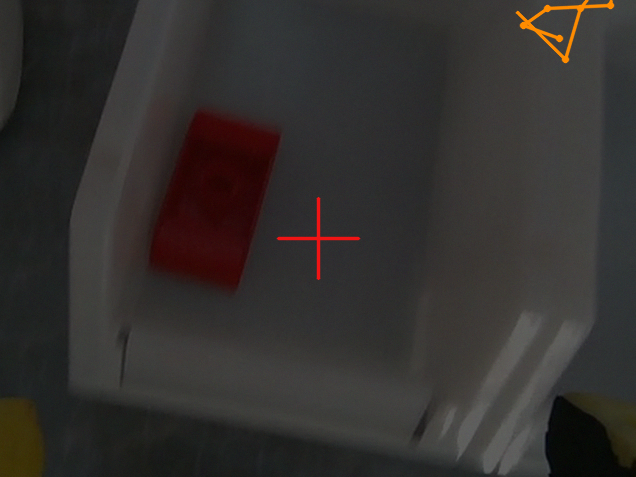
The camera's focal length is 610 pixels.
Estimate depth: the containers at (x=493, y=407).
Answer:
0.180 meters
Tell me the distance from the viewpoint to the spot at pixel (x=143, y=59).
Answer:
0.155 meters
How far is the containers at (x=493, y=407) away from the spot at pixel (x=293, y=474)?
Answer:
0.075 meters
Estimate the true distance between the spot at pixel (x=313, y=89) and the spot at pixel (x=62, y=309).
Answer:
0.126 meters
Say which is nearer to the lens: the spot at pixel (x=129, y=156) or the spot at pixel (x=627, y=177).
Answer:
the spot at pixel (x=129, y=156)
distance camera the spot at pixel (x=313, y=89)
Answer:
0.244 meters
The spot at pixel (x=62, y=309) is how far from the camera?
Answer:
0.210 meters
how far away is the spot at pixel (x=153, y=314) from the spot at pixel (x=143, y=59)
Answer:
0.094 meters
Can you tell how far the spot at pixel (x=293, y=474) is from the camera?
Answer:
0.213 meters
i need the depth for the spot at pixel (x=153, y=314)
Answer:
0.213 meters
